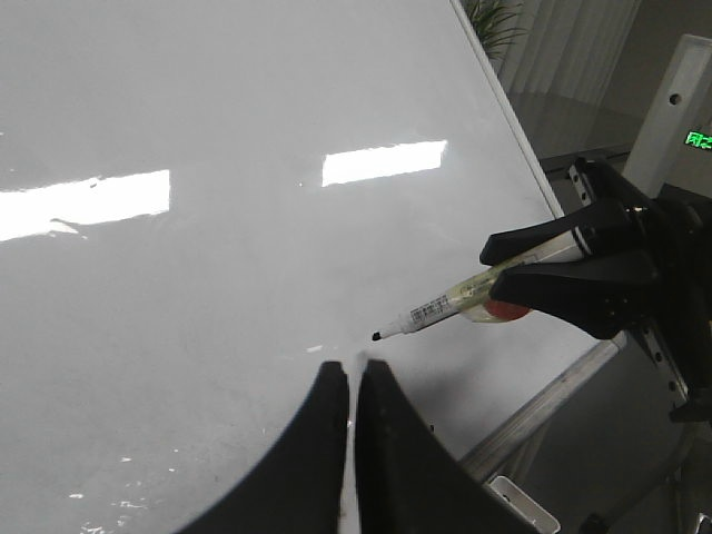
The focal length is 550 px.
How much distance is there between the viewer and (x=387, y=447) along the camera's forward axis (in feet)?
0.261

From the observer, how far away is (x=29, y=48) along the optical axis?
0.262 meters

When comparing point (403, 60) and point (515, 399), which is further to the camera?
point (403, 60)

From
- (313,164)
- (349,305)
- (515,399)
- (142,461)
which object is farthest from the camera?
(515,399)

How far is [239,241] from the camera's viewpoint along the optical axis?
30.4cm

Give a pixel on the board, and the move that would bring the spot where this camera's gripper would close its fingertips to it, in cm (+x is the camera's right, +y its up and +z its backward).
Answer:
(224,279), offset (-6.9, 1.4, -17.3)

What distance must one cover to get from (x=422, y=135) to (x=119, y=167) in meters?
0.274

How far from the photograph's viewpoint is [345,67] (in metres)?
0.437

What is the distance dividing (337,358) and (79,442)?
0.463 ft

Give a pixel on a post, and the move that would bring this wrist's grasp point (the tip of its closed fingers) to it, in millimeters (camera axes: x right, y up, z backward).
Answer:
[668,111], offset (305, 163, -426)

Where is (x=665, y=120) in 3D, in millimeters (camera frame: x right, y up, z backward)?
(303, 121, -543)

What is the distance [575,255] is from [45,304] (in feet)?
0.806

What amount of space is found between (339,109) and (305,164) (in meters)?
0.071

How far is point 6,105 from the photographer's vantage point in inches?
9.69

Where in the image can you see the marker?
[439, 313]

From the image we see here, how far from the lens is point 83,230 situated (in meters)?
0.250

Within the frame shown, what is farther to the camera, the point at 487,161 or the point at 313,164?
the point at 487,161

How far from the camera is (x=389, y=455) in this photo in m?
0.078

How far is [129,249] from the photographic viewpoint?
26.1cm

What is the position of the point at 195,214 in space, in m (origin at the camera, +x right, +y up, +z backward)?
(-0.086, 0.016, -0.292)

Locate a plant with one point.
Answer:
(495,22)
